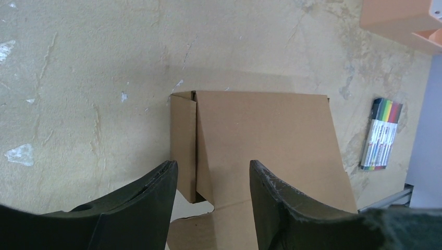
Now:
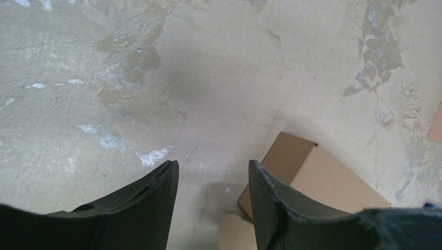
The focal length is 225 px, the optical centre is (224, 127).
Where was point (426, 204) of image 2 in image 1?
[375, 100]
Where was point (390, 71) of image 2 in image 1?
out of view
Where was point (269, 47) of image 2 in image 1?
out of view
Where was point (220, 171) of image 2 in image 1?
[105, 74]
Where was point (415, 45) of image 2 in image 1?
out of view
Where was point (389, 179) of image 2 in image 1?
[329, 75]
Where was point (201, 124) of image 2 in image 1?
[51, 10]
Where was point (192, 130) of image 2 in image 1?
[39, 18]
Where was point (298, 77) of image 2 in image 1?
out of view
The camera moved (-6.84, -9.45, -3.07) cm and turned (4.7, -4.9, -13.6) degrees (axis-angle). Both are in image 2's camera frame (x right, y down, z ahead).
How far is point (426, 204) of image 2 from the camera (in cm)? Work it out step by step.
In image 1: (375, 100)
Lens distortion: small
With the camera's turn undone = (375, 100) rotated by (-4.7, 4.9, 13.6) degrees = (405, 158)
Shift in y = 158 - 204 = -46 px
Pixels from centre = 158 - 127 = 31 px
Depth = (focal length * move down - pixels from centre * move ahead) / shift = (225 * (-9.45) - 31 * (-3.07)) / (-46) = (-2126.25 - (-95.17)) / (-46) = -2031.08 / (-46) = 44.2 cm
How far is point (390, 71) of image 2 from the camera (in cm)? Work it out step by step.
In image 1: out of view, so can't triangulate
Estimated depth ~ 30.2 cm
